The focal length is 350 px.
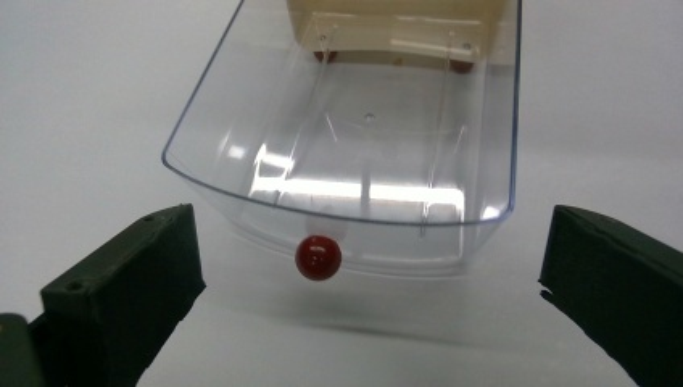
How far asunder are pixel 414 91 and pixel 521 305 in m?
0.140

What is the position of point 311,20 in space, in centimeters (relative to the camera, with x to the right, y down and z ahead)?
(-2.1, -12.2, 24.6)

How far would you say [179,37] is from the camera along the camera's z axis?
29.0cm

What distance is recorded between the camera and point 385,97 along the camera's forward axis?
22.4cm

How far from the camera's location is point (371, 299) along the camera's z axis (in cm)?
15.3

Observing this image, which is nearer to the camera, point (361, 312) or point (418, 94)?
point (361, 312)

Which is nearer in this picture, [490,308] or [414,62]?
[490,308]

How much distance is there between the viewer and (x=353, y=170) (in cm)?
19.4

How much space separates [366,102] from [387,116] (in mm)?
19

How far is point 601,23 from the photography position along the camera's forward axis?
0.245 meters

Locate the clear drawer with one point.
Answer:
(355,162)

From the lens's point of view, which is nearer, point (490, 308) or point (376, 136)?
point (490, 308)

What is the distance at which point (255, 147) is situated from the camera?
0.693 feet

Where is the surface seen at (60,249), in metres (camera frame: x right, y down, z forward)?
(-0.149, 0.030, 0.184)

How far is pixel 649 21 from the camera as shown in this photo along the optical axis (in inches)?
9.46

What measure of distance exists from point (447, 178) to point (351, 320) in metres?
0.088

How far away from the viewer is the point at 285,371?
0.140m

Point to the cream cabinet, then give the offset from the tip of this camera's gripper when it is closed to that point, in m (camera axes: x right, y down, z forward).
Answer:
[403, 24], offset (0.036, -0.127, 0.139)

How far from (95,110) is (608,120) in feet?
1.078
